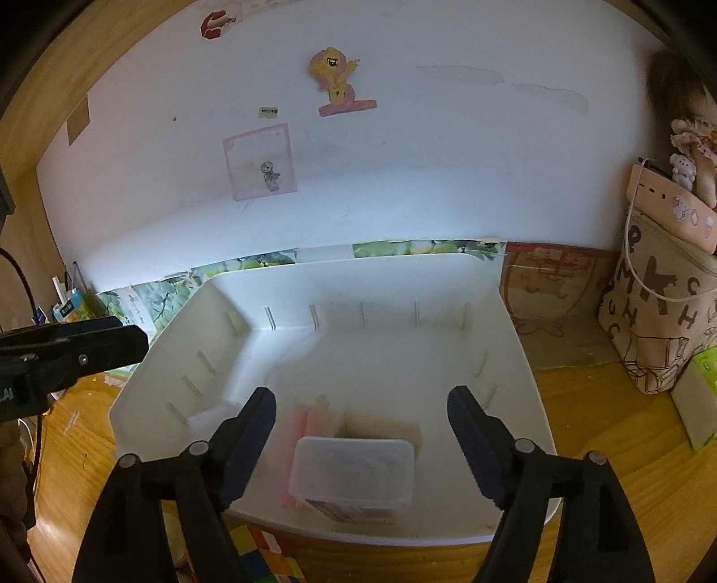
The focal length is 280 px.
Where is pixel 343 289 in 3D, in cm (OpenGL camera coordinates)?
(-2.1, 2.9, -29.2)

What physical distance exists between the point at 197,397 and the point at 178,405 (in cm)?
2.9

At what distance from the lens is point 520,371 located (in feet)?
0.482

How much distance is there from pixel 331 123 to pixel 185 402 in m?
0.303

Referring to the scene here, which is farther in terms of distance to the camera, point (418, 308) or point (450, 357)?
point (418, 308)

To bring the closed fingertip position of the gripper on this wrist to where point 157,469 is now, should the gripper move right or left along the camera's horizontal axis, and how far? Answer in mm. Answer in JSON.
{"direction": "left", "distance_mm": 63}

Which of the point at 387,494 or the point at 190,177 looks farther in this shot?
the point at 190,177

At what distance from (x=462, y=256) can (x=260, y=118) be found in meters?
0.234

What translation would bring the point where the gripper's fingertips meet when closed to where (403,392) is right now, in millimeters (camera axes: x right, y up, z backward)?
(35, -33, -116)

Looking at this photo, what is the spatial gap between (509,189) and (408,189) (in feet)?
0.318

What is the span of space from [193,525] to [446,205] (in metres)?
0.269

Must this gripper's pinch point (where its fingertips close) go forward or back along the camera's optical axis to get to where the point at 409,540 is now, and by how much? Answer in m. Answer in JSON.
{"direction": "back", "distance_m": 0.046}

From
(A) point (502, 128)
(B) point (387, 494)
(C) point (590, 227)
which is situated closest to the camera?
(B) point (387, 494)

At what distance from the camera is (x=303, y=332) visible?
0.326 meters

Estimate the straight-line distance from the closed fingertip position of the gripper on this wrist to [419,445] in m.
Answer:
0.108

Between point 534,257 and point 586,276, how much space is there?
8.8 cm

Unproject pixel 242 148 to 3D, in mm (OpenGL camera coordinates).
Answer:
(-115, 161, -211)

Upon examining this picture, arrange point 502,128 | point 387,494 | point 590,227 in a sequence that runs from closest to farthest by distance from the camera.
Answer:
point 387,494
point 502,128
point 590,227

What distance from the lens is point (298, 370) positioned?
0.926 ft

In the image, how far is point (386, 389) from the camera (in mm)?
251

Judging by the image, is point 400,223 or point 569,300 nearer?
point 400,223

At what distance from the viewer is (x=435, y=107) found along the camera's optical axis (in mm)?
177

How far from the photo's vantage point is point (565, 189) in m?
0.198

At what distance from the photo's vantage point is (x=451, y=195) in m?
0.225

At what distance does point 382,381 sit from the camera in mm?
259

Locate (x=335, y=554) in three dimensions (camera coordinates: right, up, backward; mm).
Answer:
(-19, -163, -138)

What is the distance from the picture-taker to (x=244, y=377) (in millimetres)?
281
